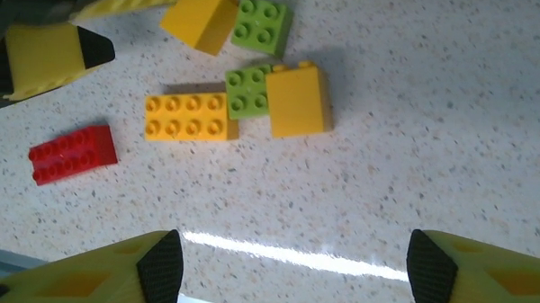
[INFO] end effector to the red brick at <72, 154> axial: 6.1 in
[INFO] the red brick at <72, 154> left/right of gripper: Left
